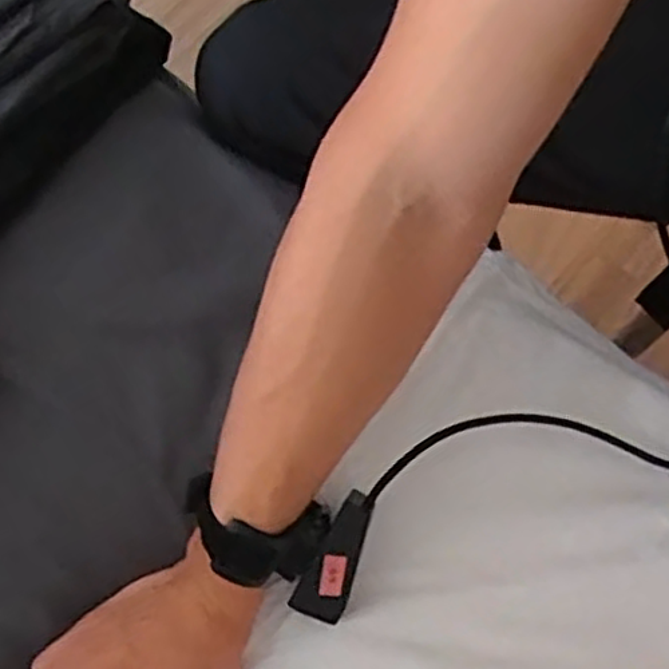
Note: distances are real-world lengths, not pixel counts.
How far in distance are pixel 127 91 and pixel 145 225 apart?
0.122m

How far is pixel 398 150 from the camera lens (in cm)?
32.6

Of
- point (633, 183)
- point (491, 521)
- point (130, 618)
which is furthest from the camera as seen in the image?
point (633, 183)

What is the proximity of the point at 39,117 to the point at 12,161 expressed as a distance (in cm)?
3.5

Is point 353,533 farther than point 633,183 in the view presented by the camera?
No

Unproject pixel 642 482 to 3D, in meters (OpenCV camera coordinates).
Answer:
(0.177, 0.086, 0.516)

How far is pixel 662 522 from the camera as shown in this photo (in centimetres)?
50.4

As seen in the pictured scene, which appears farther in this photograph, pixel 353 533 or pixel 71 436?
pixel 71 436

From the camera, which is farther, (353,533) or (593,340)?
(593,340)

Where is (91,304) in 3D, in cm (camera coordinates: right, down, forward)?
(-15.8, -2.0, 51.5)

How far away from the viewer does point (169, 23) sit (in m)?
1.161

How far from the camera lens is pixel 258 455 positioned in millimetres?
410

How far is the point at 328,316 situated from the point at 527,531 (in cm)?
21.5

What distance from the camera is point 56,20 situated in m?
0.526

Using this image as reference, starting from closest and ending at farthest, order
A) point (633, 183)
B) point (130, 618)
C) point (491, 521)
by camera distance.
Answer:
point (130, 618)
point (491, 521)
point (633, 183)

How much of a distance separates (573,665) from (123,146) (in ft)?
1.402

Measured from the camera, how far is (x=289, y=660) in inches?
18.24

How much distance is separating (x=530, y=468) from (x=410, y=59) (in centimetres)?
28.3

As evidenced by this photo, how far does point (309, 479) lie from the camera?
1.397 ft

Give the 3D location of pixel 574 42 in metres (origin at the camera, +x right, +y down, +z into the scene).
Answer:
(0.082, -0.102, 0.300)

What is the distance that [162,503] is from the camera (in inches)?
19.61

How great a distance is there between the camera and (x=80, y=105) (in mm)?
557

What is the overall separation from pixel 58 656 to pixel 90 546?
0.067 metres
